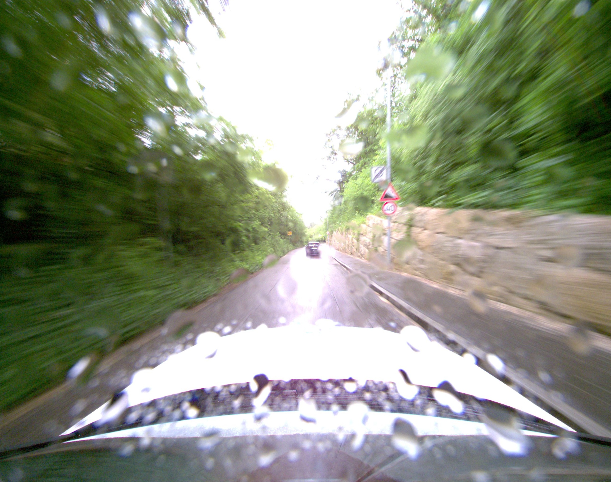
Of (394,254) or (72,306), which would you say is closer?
(72,306)

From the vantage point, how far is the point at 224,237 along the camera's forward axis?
36.7 ft

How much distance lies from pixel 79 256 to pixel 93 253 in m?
0.29

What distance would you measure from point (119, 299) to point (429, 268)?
7443 millimetres

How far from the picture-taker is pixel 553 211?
3.81 metres

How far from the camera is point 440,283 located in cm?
631

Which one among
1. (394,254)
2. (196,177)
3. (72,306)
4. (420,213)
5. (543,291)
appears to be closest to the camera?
(72,306)

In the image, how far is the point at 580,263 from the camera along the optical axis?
10.3ft

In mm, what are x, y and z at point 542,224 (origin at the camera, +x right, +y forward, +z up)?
(3746, 3687, 247)

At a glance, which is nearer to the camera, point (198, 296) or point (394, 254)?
point (198, 296)

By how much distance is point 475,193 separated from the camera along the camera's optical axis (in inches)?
208

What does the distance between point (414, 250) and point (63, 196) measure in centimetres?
904

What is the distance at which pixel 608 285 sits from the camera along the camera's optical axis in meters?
2.81

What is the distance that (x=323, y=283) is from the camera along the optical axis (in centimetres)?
851

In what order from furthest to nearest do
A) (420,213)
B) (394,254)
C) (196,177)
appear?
1. (394,254)
2. (420,213)
3. (196,177)

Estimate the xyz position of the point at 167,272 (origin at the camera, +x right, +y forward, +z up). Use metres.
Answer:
(-3.15, 5.05, -0.71)

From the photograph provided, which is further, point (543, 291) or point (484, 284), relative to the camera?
point (484, 284)

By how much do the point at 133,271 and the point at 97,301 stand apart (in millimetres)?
847

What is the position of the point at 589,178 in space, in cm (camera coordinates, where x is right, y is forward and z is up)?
(493, 402, 106)

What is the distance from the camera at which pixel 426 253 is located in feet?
24.0

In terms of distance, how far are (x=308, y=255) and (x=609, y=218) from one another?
21.8m

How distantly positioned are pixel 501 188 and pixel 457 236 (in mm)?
1534

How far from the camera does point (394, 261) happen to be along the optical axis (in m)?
9.76
